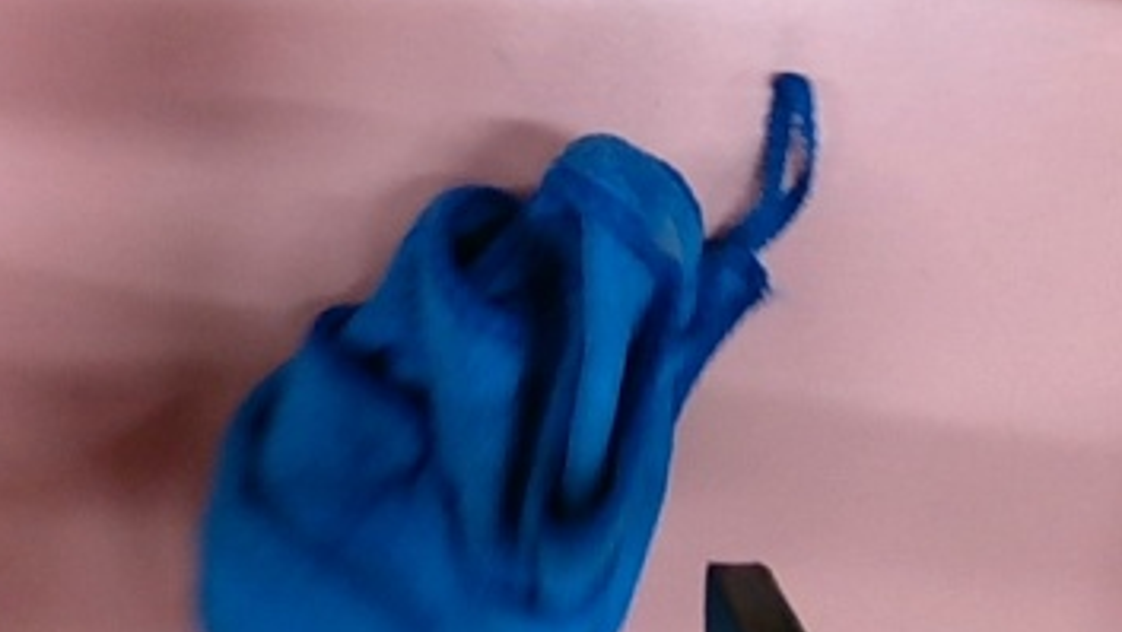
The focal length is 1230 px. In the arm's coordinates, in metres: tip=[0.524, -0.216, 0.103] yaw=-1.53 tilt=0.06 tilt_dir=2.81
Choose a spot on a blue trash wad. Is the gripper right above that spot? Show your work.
Blue trash wad: pixel (481, 471)
Going straight down, the gripper lands at: (375, 362)
Error right in the picture ≈ 0.021 m
Error up in the picture ≈ -0.011 m
Picture right, in the arm's axes = (cos(yaw), sin(yaw)) = (cos(-1.53), sin(-1.53)) = (0.041, -0.999)
Picture up, in the arm's axes = (-sin(yaw), cos(yaw)) = (0.999, 0.041)
Move = error right × picture right + error up × picture up = 0.021 × (0.041, -0.999) + (-0.011) × (0.999, 0.041) = (-0.010, -0.021) m
Target = tip + move = (0.524, -0.216) + (-0.010, -0.021) = (0.514, -0.237) m
Distance to move = √((-0.010)² + (-0.021)²) = 0.023 m
Lined up (within 0.02 m)? 0.023 ≥ 0.02, so no
